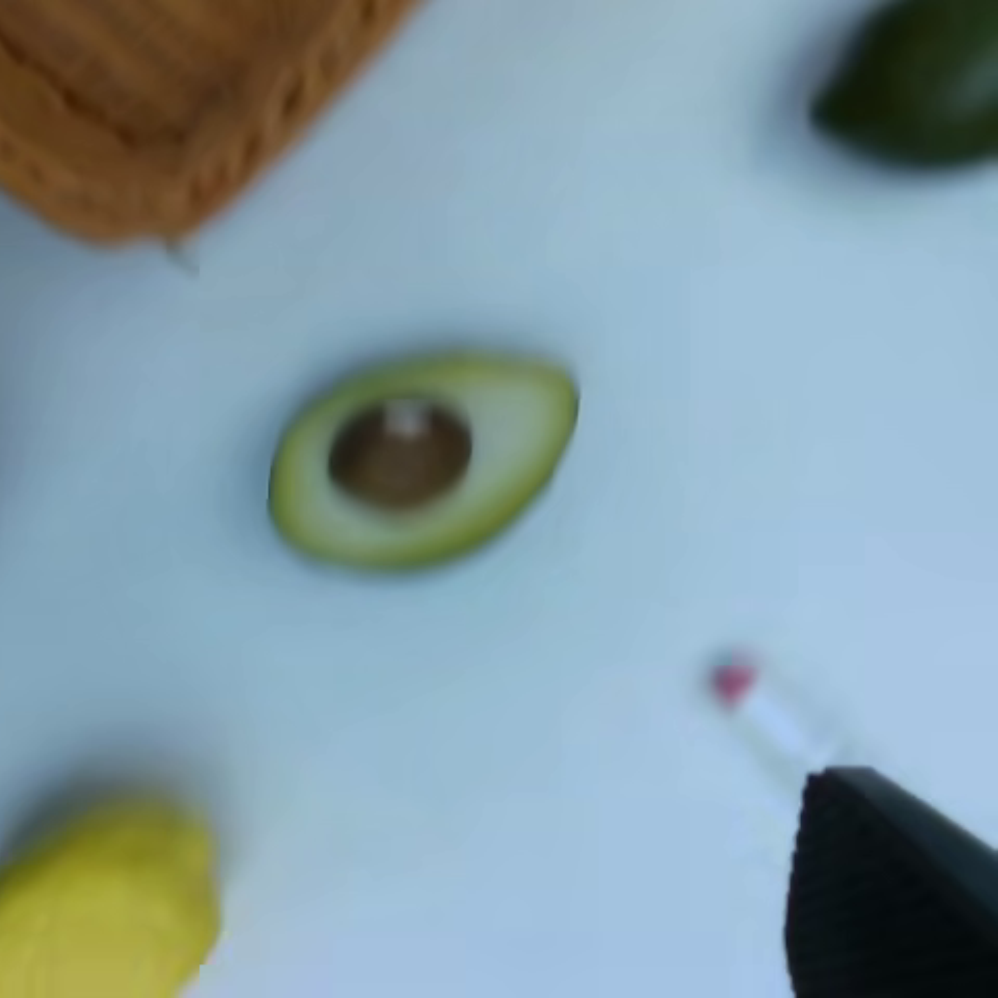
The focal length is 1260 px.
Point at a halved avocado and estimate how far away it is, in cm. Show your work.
Location: (421, 460)
Edges: (275, 461), (558, 461)
Apparent size = 558 - 275 = 283 px
Real size: about 8.0 cm
Depth = focal length * real size / apparent size = 1260 * 8.0 / 283 = 35.6 cm
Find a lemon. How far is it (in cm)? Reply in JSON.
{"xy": [94, 905], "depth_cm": 33.4}
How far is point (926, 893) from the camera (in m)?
0.095
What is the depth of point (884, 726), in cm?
37.5
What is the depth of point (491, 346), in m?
0.381
